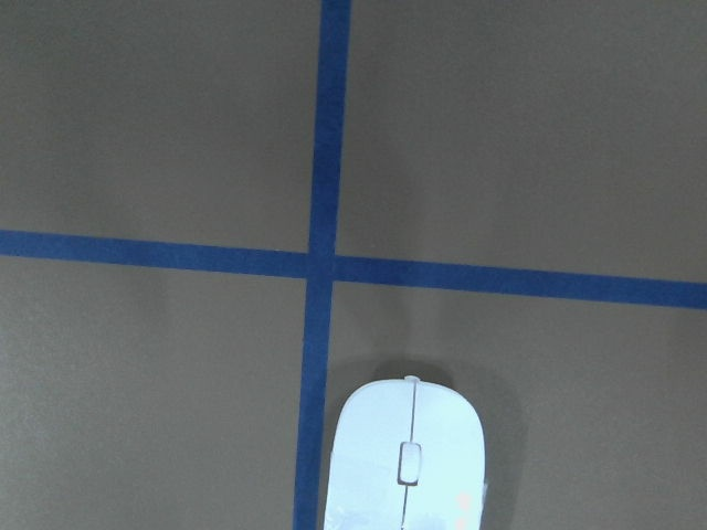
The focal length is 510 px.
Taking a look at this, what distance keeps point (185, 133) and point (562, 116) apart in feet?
0.43

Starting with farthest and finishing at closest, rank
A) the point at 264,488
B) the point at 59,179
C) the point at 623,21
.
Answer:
the point at 264,488 > the point at 59,179 > the point at 623,21

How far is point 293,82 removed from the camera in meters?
0.18

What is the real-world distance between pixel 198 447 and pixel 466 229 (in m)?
0.14

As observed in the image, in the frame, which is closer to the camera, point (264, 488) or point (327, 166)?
point (327, 166)

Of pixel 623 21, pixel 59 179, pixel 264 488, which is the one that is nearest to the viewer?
pixel 623 21

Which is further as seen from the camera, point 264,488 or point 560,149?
point 264,488

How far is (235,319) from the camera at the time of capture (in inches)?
7.79

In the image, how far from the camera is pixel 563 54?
0.17 metres

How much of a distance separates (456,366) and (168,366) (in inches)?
4.46

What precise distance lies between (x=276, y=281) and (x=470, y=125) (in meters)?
0.09

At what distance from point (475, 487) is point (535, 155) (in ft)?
0.40

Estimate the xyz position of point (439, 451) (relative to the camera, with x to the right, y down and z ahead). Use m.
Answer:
(0.031, 0.066, 0.184)

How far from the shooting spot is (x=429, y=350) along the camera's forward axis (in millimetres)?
198

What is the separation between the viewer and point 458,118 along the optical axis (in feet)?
0.58

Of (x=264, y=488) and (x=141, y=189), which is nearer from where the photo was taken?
(x=141, y=189)

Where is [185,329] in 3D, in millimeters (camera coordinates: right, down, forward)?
(-66, 24, 200)

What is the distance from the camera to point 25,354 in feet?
0.67

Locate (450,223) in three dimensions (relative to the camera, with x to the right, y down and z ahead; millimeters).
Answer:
(35, -16, 187)

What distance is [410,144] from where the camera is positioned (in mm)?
181

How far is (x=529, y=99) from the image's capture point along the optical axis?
17.6cm

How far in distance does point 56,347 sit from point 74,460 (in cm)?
5.0

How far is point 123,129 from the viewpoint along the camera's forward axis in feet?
0.60
